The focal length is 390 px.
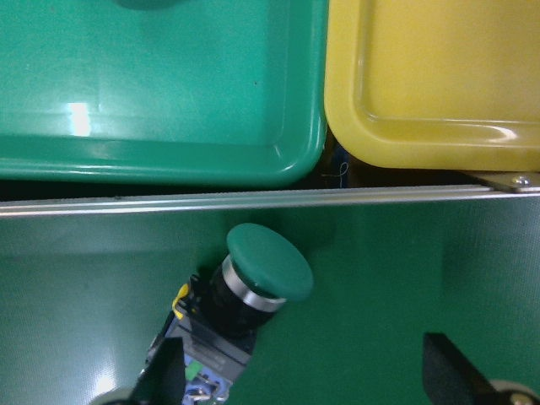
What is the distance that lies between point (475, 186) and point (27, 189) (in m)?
0.238

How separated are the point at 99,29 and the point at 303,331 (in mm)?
191

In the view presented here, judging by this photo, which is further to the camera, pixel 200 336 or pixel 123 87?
pixel 123 87

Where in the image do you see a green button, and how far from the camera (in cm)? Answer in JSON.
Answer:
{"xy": [252, 286], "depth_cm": 15.8}

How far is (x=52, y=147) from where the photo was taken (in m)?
0.219

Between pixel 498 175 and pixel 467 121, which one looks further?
pixel 467 121

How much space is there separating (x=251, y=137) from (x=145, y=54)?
0.074 metres

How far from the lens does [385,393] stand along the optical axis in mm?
194

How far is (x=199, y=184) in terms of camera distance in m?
0.211

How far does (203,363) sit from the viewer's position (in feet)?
0.535

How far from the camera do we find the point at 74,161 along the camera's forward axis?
20.9cm

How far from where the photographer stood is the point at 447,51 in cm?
21.8

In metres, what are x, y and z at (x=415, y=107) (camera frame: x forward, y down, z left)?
(0.225, -0.054, -0.082)

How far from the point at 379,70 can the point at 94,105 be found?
0.530 feet

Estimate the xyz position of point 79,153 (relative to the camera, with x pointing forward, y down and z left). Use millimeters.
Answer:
(215, -27, 105)

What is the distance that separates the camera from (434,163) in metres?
0.204

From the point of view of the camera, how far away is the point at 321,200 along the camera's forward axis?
170 mm

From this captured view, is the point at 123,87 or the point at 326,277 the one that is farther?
the point at 123,87
